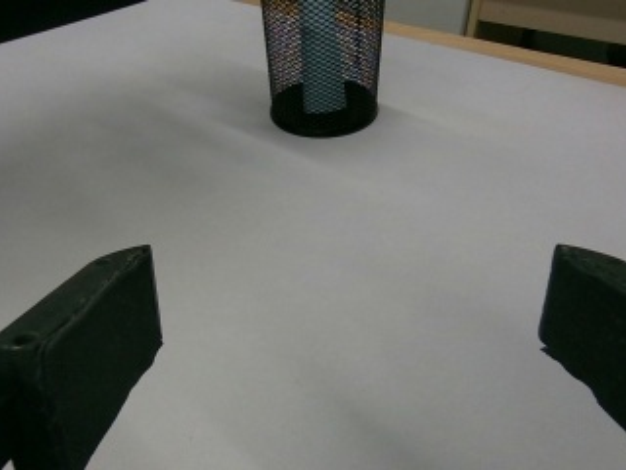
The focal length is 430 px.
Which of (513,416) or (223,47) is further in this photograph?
(223,47)

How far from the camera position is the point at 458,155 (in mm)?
279

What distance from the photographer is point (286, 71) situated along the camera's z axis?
0.919 feet

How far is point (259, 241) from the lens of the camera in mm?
227

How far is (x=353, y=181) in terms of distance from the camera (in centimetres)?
26.4

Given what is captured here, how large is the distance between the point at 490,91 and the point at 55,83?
38.9cm

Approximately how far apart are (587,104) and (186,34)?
0.405m

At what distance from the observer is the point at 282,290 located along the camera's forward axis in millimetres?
203

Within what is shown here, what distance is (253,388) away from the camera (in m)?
0.167

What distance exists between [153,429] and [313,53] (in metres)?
0.221

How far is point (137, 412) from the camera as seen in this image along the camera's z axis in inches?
6.35

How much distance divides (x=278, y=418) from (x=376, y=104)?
23.8cm

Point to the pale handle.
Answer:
[323, 59]

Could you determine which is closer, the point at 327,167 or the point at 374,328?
the point at 374,328

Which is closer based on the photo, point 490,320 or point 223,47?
point 490,320

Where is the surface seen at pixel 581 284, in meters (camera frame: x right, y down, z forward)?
(0.052, 0.010, 0.082)

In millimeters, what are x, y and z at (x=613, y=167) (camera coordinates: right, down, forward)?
(187, -42, 263)

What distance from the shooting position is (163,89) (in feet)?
1.225
